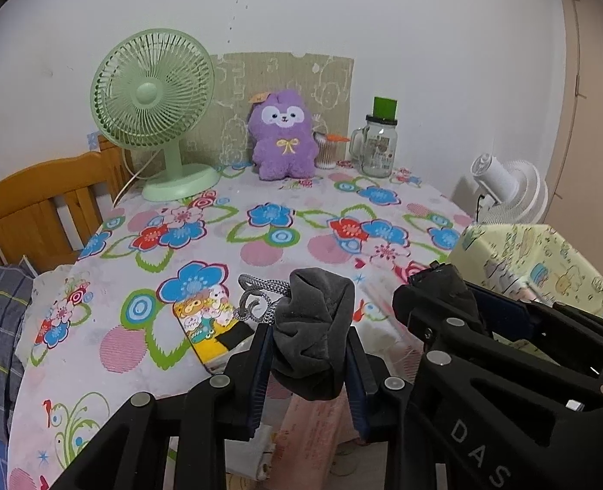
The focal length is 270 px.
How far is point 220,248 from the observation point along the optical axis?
338mm

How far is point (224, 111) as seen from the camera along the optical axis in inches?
22.11

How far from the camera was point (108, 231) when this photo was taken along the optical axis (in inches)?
14.69

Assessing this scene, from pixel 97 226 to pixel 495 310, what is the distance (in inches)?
32.61

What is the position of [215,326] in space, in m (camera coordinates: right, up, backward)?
(-0.072, -0.067, -0.206)

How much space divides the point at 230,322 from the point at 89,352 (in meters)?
0.162

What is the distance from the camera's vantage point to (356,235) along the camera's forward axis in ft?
1.230

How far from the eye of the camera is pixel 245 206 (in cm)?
43.7

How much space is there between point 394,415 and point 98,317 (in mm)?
305

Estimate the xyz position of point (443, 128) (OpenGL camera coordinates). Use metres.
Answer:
(0.443, 0.373, -0.693)

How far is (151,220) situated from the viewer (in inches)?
15.68

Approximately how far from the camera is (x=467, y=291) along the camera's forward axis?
0.110 m

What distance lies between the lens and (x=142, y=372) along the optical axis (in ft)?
0.601

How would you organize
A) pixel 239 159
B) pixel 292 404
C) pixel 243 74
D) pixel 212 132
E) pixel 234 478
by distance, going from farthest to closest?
pixel 239 159 → pixel 212 132 → pixel 243 74 → pixel 292 404 → pixel 234 478

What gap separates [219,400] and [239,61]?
0.654 meters

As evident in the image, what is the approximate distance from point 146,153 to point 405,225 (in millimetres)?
612

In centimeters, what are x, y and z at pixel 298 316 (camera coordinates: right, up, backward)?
(-0.1, -3.0, -10.8)

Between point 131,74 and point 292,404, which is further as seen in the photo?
point 131,74

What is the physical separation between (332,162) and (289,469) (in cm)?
60.6

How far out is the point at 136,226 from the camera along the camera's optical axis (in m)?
0.383

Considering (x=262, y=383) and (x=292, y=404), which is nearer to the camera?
(x=262, y=383)

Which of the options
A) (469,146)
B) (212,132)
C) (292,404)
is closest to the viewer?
(292,404)

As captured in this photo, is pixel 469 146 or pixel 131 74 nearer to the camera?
pixel 131 74
